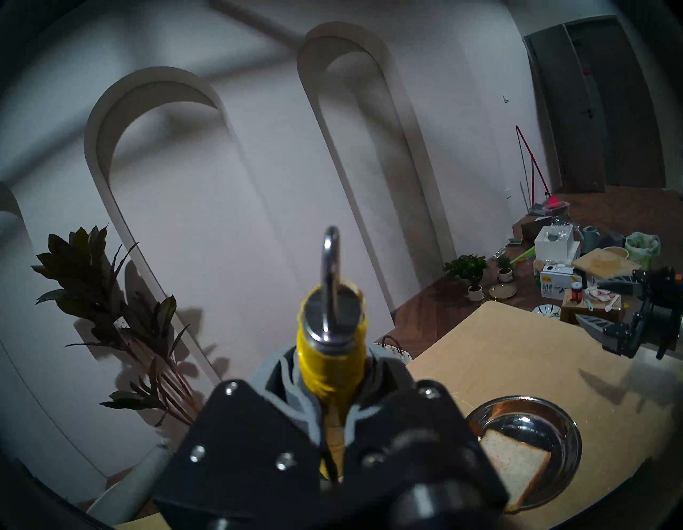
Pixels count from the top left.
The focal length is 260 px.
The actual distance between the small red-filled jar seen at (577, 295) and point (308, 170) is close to 165 centimetres.
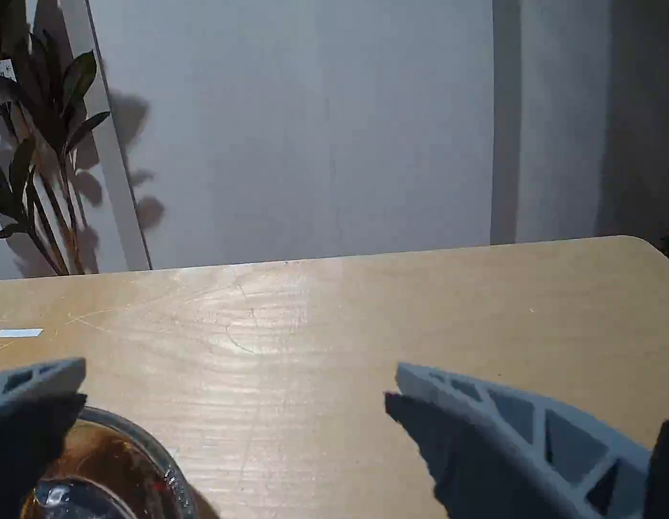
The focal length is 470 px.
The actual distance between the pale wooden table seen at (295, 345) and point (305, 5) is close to 146 centimetres.
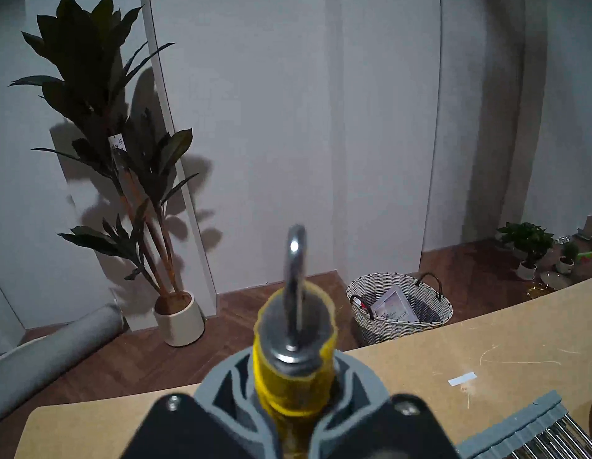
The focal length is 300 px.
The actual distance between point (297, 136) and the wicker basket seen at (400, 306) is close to 99 centimetres.
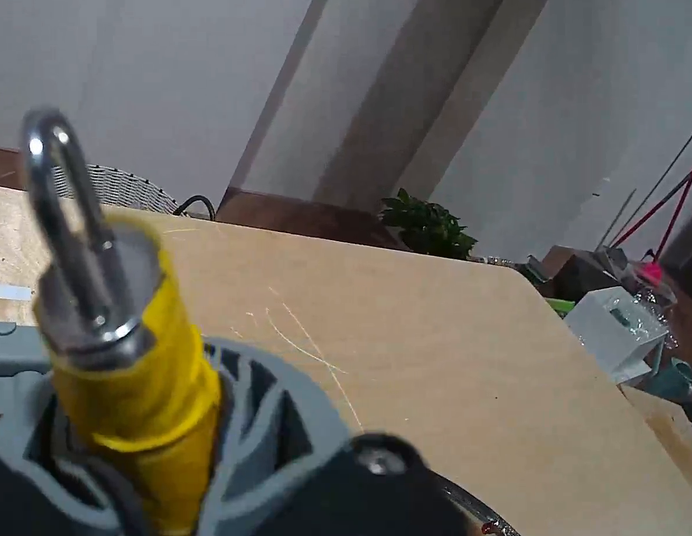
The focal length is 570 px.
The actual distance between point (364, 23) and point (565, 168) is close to 110 centimetres.
